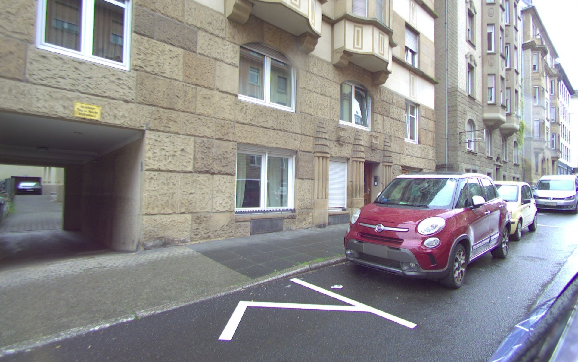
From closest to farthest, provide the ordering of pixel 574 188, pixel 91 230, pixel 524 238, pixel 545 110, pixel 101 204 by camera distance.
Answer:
pixel 524 238 < pixel 101 204 < pixel 91 230 < pixel 574 188 < pixel 545 110

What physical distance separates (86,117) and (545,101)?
133 ft

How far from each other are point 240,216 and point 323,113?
410 cm

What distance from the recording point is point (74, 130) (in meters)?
6.35

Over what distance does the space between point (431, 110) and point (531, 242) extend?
27.2 feet

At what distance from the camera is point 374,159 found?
36.3ft

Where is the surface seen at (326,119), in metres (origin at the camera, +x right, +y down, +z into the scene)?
(1.28, -1.72, 9.30)

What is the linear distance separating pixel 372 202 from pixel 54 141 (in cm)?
824

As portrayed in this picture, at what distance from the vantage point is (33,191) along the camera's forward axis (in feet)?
92.6

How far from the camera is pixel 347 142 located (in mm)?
9998

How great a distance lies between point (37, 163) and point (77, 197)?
1.91 m

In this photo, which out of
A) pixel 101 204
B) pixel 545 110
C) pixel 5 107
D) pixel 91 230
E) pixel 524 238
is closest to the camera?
pixel 5 107

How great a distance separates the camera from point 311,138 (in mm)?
8854

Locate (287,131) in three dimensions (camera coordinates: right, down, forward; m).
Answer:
(0.07, -1.23, 8.25)

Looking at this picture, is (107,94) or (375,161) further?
(375,161)

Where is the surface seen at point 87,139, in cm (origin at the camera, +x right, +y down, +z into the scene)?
(-492, -92, 744)

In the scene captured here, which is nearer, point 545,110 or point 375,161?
point 375,161

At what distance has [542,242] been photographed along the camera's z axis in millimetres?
7242

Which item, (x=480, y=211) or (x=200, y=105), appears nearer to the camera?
(x=480, y=211)

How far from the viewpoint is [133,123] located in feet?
18.7

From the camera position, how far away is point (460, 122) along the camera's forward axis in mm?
16643

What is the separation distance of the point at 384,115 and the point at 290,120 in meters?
4.86

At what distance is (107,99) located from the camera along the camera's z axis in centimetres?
542
